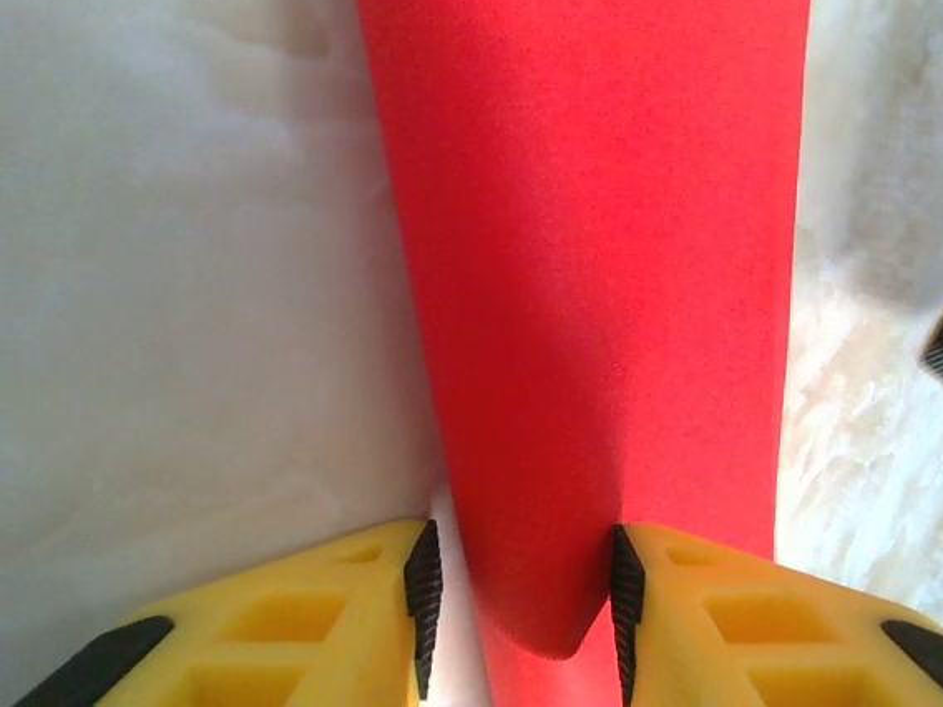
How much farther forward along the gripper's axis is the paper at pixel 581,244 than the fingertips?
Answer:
17 mm
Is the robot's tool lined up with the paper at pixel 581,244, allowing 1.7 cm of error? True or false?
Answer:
false
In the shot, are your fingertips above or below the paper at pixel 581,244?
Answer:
below
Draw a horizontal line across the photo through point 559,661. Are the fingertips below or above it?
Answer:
above
